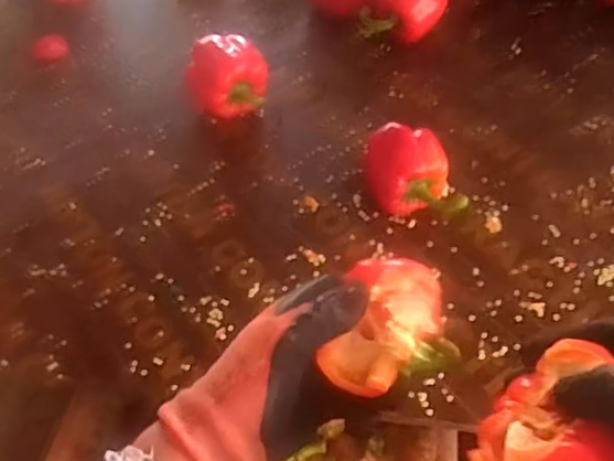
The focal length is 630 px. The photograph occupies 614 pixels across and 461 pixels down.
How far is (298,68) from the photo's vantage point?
0.77 m

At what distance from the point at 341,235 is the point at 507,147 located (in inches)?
8.07

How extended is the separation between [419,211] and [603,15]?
1.216ft

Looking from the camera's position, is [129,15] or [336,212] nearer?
[336,212]

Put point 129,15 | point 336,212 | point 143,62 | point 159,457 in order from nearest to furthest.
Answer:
1. point 159,457
2. point 336,212
3. point 143,62
4. point 129,15

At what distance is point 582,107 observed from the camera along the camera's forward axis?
2.302 feet

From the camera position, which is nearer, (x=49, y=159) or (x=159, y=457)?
(x=159, y=457)

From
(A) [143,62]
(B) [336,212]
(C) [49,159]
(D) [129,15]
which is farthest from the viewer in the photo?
(D) [129,15]

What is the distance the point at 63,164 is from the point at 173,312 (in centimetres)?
25.4

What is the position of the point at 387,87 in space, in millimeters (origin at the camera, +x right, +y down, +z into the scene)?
(93, -166, 738)

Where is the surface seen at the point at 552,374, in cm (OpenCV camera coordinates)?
(12.6, 7.4, 33.2)

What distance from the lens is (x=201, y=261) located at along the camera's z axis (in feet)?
1.95

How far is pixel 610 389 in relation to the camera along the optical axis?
0.964ft

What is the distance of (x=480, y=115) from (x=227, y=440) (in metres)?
0.49

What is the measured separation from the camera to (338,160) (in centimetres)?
67.3

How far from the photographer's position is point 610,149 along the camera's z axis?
659 mm

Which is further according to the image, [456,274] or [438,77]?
[438,77]

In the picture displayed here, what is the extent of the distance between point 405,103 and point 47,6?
1.789 feet

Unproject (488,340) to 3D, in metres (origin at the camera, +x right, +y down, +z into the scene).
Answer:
(0.150, 0.091, 0.530)

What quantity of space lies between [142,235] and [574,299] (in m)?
0.40

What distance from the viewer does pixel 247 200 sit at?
0.64 metres

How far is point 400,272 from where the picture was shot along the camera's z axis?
1.260ft

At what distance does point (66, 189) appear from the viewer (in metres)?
0.67
